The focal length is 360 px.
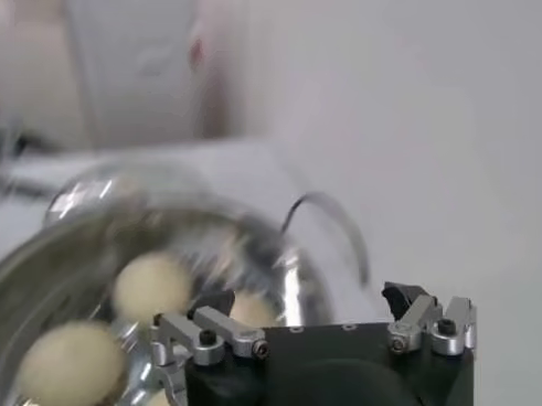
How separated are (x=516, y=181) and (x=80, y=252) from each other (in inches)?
18.07

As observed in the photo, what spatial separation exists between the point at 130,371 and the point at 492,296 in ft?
1.259

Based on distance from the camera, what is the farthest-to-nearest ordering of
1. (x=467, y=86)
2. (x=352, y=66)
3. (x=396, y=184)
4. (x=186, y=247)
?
(x=352, y=66) → (x=396, y=184) → (x=186, y=247) → (x=467, y=86)

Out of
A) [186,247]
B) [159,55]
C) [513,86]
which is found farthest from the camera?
[159,55]

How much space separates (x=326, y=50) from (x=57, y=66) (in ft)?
3.836

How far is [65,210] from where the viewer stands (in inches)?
25.88

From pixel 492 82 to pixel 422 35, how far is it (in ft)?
0.384

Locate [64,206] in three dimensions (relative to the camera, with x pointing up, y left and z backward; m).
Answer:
(-0.007, 0.367, -0.665)

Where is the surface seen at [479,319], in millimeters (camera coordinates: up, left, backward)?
(-136, -244, -408)

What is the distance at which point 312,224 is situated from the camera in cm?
72.7

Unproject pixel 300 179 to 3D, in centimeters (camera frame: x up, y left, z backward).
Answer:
(5.1, -6.5, -78.3)

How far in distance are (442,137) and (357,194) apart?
202 mm

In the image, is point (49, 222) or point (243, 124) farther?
point (243, 124)

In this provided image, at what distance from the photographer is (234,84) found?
3.472 feet

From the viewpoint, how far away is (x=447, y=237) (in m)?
0.434

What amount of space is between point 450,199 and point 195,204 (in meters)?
0.300

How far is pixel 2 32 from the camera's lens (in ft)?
4.219

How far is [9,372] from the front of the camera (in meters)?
0.329

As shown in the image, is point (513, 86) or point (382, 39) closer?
point (513, 86)

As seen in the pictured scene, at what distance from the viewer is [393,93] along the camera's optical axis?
485 mm

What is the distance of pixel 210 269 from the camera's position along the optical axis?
43.2 centimetres

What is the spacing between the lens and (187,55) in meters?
1.058

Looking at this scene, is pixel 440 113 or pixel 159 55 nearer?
pixel 440 113
